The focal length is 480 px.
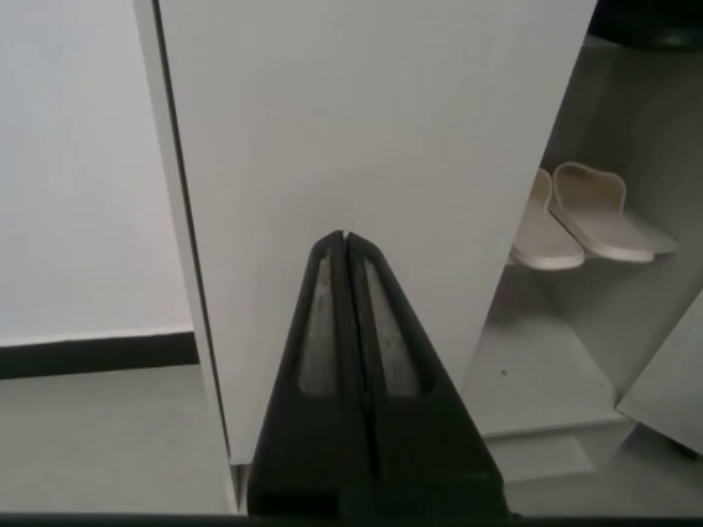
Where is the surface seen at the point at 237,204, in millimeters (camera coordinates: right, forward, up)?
(-77, 319, 40)

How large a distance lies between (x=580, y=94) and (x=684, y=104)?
141 mm

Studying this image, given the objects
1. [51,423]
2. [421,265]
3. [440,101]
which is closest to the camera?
[440,101]

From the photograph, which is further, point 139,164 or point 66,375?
point 66,375

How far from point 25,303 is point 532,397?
704mm

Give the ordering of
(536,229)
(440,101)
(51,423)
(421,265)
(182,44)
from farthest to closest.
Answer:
1. (51,423)
2. (536,229)
3. (421,265)
4. (440,101)
5. (182,44)

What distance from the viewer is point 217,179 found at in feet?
1.000

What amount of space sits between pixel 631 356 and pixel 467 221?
1.204 feet

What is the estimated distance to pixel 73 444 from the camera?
0.642 metres

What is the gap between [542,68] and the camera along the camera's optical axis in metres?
0.318

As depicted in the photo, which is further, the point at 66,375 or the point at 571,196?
the point at 66,375

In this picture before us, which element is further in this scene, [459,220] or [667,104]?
[667,104]

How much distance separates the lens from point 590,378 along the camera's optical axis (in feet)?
2.139

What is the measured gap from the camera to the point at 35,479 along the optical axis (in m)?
0.599

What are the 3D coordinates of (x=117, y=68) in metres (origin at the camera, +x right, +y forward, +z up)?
(-0.251, 0.492, 0.211)

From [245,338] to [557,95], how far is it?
0.291m

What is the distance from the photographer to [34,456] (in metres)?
0.620

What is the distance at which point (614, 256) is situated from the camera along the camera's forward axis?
1.627 ft

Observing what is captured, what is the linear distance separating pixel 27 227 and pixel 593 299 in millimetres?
752

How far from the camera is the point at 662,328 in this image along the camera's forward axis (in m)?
0.562

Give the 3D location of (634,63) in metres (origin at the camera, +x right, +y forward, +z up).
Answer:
(0.330, 0.588, 0.234)

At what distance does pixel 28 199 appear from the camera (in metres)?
0.552

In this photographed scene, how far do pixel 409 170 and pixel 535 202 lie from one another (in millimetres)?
270
